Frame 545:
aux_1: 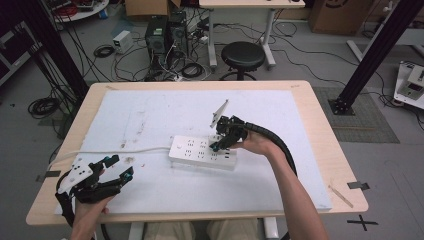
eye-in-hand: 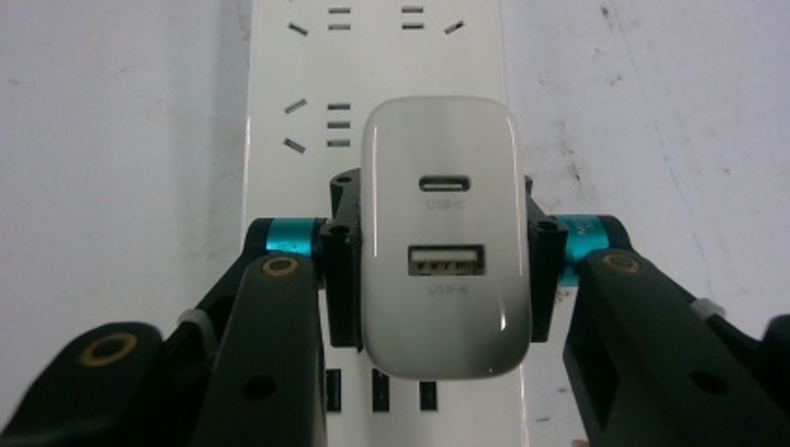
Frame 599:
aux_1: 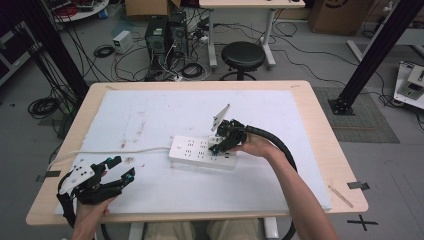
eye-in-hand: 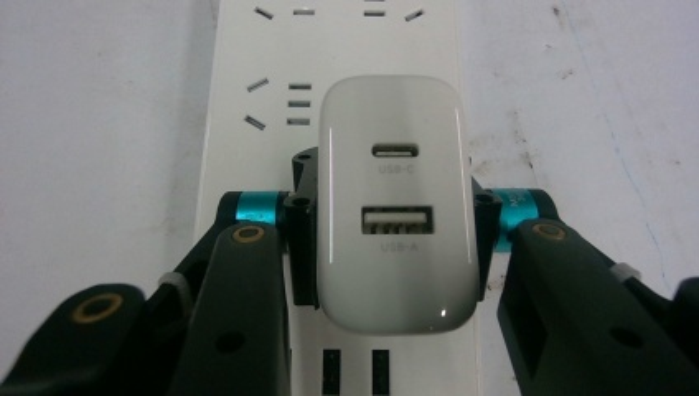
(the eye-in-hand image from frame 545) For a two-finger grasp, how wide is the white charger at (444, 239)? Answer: A gripper closing on the white charger at (444, 239) needs an opening of about 1.3 inches.
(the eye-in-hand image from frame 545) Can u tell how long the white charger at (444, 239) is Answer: The longest measurement of the white charger at (444, 239) is around 2.3 inches.
